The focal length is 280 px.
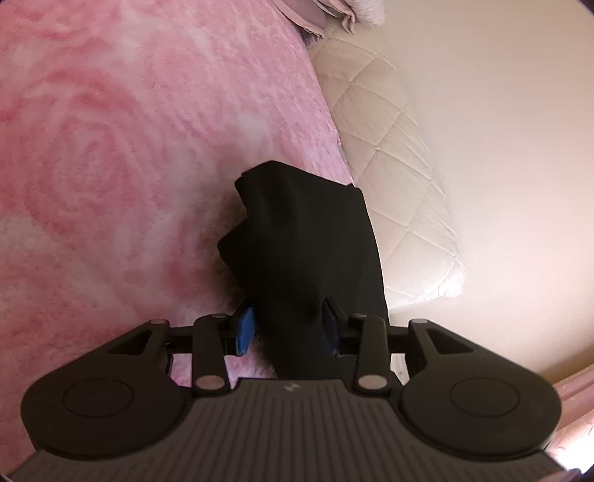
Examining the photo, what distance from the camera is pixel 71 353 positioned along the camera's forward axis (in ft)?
0.275

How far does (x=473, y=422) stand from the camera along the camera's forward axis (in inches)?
1.61

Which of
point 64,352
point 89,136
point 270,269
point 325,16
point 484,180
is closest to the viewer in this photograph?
point 64,352

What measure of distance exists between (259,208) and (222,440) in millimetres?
139

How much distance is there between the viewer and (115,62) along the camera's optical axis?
0.126 meters

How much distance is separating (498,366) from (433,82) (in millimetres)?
1055

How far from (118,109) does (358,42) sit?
2.645 ft

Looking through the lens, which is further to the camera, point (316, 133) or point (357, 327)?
point (316, 133)

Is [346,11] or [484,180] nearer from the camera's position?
[346,11]

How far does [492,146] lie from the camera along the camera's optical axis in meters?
0.739

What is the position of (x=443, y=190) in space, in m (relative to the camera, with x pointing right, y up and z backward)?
(0.429, 0.137, -0.702)

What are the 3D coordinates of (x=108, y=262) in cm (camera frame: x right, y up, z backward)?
(-8.7, -1.1, -11.2)

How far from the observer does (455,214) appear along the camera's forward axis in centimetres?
80.2

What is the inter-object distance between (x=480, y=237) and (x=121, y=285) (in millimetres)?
968

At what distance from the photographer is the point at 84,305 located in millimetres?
95

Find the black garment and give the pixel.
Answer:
[308,237]

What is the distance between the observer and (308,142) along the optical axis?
17.07 inches

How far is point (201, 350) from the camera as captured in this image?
76 mm
